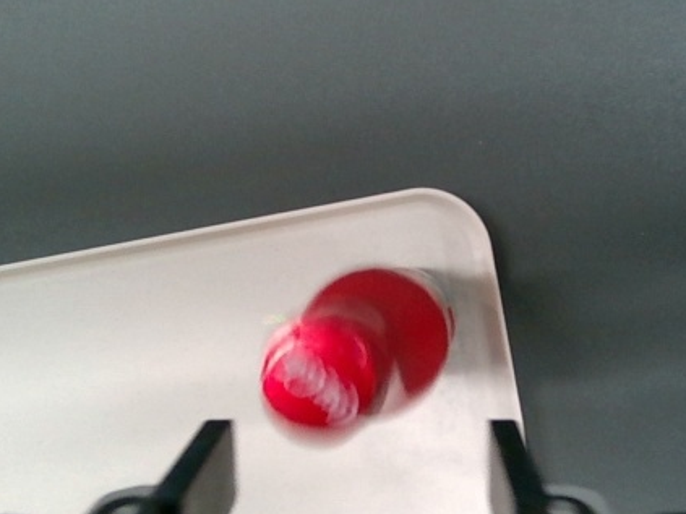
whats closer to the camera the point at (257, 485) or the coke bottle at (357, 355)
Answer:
The coke bottle at (357, 355), I think.
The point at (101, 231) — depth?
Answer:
The depth is 349 millimeters.
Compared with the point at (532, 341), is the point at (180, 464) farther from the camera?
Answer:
no
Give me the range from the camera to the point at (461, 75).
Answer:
About 317 millimeters.
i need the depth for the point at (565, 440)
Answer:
303 millimeters or so.
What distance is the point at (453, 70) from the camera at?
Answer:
The depth is 318 millimeters.
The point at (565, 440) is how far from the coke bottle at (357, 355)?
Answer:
About 206 millimeters.
